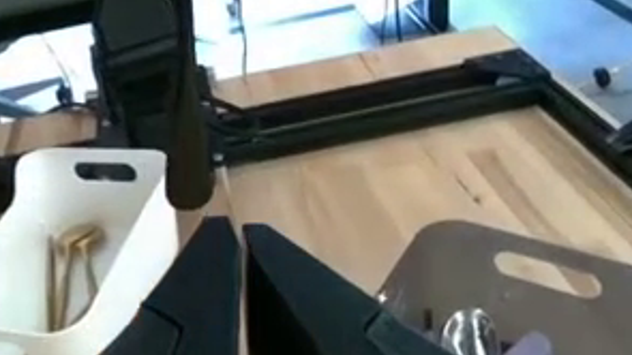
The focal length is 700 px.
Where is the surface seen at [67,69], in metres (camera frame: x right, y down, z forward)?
(-0.890, -0.387, 2.364)

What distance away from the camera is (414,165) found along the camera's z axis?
2.091 feet

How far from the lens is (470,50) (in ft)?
2.623

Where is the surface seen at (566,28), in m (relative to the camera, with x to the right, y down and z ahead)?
(0.919, -0.565, 2.769)

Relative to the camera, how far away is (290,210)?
598mm

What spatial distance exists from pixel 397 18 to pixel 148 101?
242.9cm

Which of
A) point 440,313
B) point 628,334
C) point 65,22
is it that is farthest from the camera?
point 65,22

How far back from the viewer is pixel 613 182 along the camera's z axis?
0.599 meters

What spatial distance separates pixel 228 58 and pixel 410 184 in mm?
2204

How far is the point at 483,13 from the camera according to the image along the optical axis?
2.949m

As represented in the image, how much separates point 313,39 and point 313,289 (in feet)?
9.138

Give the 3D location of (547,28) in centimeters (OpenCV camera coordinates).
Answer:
(85.6, -57.0, 278.5)

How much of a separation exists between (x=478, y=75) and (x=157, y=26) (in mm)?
331

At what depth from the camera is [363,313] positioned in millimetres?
76

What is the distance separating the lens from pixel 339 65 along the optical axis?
0.802 metres

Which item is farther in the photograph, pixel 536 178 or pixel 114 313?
pixel 536 178

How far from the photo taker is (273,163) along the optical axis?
0.656 meters

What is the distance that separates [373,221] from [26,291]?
0.280 meters

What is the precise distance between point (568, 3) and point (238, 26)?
1317 millimetres

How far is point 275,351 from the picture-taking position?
8.2 cm

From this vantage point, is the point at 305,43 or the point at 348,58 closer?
the point at 348,58

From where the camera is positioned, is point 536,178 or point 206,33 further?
point 206,33

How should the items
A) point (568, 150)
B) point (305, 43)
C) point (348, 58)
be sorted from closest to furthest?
point (568, 150)
point (348, 58)
point (305, 43)
